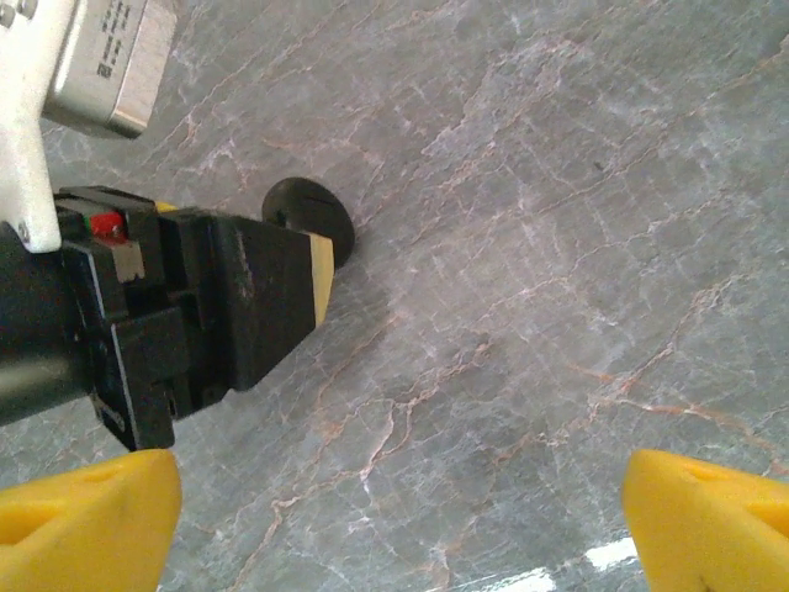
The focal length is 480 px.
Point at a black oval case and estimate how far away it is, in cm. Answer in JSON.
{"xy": [308, 212], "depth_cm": 21.8}
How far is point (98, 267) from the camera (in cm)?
11.8
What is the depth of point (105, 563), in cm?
7.2
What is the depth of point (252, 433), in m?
0.248
